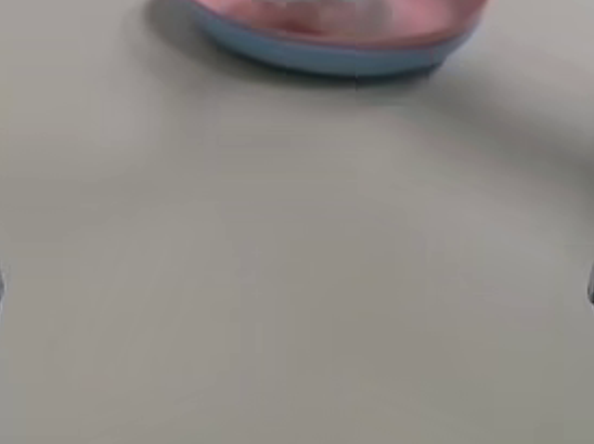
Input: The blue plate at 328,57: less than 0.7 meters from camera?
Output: yes
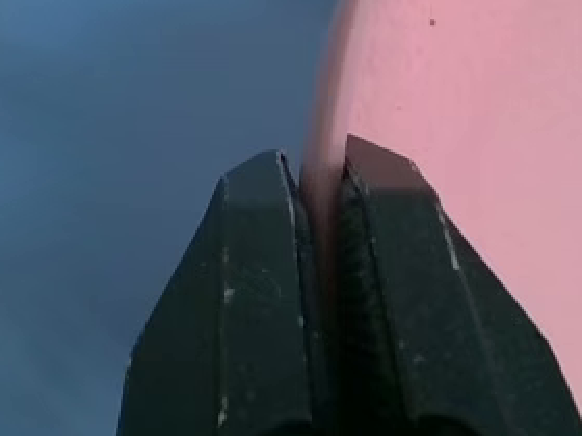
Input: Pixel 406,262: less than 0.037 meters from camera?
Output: no
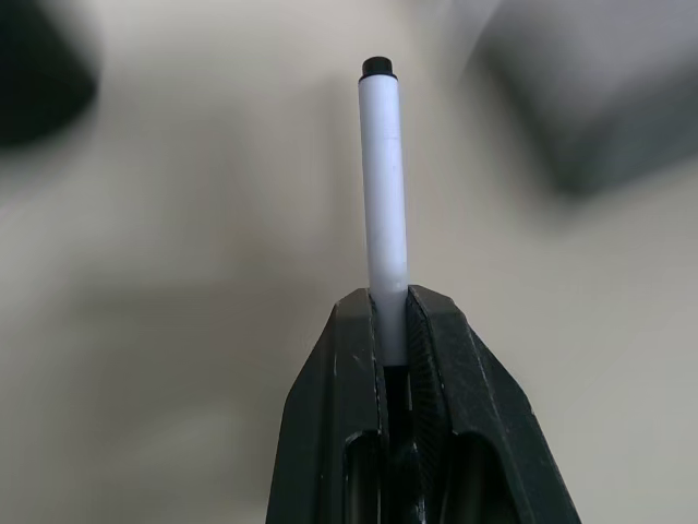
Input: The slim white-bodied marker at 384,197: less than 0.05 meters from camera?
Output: no
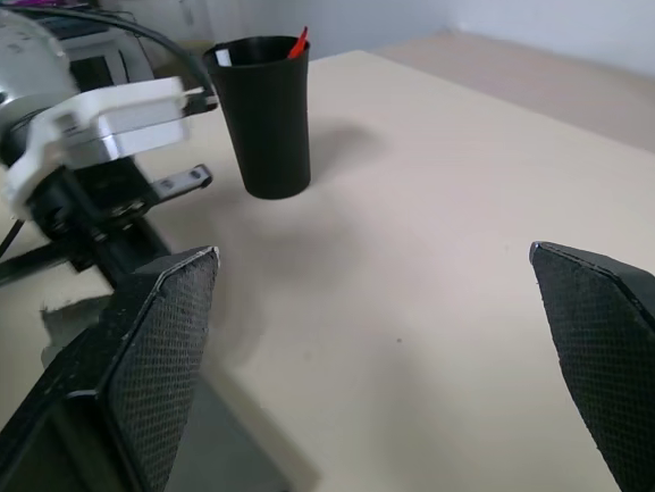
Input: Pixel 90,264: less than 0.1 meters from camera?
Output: no
